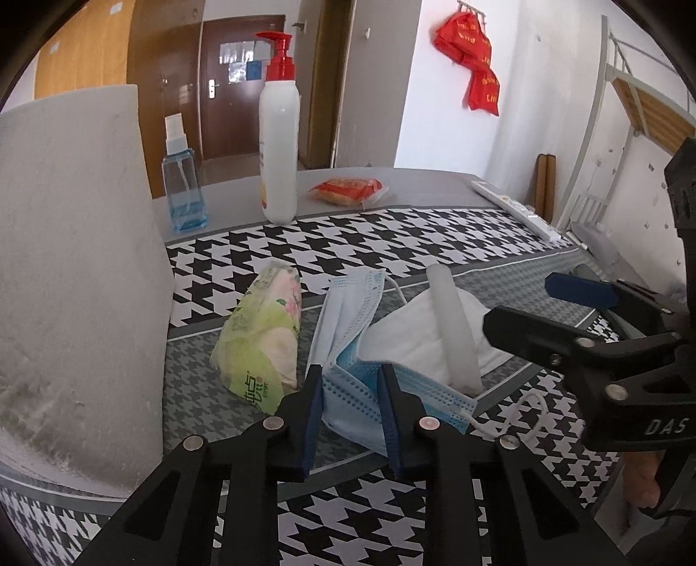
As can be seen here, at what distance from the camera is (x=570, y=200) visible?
3.101 ft

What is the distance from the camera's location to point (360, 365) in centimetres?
12.0

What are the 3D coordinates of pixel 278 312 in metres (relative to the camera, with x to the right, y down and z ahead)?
(-0.038, 0.005, 0.140)

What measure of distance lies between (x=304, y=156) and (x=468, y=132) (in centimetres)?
188.2

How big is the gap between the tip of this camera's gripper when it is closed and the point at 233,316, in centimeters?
6.7

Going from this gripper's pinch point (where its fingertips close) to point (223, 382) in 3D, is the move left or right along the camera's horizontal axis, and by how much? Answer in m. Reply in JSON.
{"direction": "left", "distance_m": 0.063}

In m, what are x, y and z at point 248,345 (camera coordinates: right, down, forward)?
(-0.047, 0.020, 0.117)

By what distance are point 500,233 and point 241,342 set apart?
341 millimetres

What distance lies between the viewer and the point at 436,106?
3.381ft

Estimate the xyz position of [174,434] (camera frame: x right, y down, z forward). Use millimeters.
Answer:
(-95, 71, 109)

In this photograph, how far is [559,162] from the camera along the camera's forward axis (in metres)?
1.53

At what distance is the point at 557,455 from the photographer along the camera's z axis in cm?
11.3

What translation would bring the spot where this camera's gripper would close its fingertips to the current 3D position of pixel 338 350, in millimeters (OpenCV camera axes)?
(-6, -11, 0)

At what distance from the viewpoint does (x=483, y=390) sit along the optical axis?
14.9 cm

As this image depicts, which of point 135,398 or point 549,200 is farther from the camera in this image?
point 549,200

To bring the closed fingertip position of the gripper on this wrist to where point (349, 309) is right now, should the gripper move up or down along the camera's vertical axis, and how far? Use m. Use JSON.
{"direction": "up", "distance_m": 0.031}

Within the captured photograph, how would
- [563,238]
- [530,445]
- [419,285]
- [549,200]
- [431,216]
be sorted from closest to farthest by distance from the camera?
[530,445] → [419,285] → [431,216] → [563,238] → [549,200]

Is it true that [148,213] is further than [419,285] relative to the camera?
No

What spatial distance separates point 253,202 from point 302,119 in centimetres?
284.9

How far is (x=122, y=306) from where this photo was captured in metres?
0.09

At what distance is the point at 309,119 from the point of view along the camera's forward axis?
2.18m

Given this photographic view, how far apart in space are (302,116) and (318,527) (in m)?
3.11

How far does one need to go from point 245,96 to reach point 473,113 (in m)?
2.84

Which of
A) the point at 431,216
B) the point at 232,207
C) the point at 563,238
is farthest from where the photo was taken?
the point at 563,238

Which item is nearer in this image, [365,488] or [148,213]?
[365,488]

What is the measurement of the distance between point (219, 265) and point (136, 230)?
95 mm

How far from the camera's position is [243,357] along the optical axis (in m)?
0.12
